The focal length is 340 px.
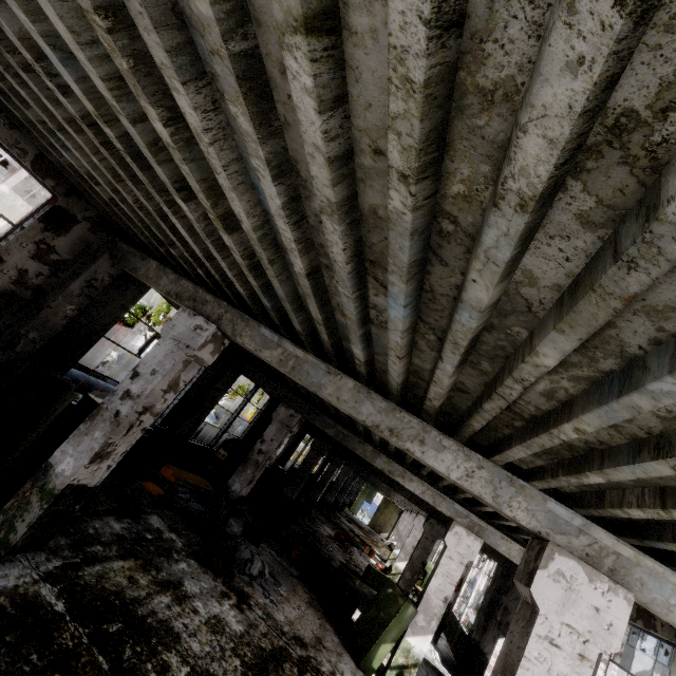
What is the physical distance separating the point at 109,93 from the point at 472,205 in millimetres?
2885

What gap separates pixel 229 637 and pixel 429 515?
10521mm

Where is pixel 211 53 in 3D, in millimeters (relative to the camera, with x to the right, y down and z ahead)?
(-633, -1428, 1695)

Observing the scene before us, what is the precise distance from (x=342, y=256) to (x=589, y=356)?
175cm

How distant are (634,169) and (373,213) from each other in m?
1.32

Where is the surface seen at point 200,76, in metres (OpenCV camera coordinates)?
(-0.84, -1.59, 2.05)

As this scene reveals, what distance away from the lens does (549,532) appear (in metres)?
3.76

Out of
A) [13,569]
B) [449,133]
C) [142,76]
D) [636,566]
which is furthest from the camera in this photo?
[13,569]

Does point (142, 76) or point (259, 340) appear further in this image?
point (259, 340)

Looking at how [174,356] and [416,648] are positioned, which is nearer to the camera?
[174,356]

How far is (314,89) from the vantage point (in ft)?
4.97

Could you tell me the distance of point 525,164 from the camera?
4.09 feet

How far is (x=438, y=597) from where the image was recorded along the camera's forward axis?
8.30 metres

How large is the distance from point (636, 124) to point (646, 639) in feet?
111

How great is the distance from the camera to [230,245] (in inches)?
148

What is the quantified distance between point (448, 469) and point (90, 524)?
250 inches

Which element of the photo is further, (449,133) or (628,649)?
(628,649)

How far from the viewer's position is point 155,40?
6.08 feet

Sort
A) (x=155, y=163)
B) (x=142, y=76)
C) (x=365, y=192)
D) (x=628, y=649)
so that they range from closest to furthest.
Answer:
1. (x=365, y=192)
2. (x=142, y=76)
3. (x=155, y=163)
4. (x=628, y=649)

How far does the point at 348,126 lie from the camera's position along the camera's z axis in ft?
5.75

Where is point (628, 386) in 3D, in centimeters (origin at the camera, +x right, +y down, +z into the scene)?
(166, 27, 193)

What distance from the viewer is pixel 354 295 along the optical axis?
119 inches

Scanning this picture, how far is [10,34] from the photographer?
279cm
